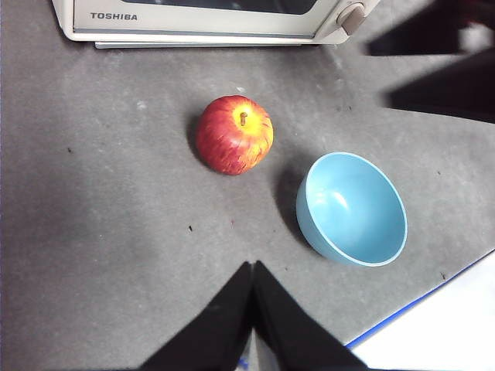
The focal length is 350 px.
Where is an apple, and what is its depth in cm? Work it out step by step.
Position in the image: (234, 133)
Endpoints: (216, 170), (251, 100)
Size in the image = sqrt((251 - 216)^2 + (170 - 100)^2) = 78 px
True size ≈ 7.6 cm
Distance = focal length * true size / size in the image = 350 * 7.6 / 78 = 34.1 cm
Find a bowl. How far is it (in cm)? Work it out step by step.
Position in the image: (349, 208)
Endpoints: (296, 200), (405, 217)
Size in the image = sqrt((405 - 296)^2 + (217 - 200)^2) = 110 px
True size ≈ 11.6 cm
Distance = focal length * true size / size in the image = 350 * 11.6 / 110 = 36.9 cm
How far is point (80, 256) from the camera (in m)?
0.279
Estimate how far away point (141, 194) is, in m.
0.322
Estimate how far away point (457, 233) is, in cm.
48.7
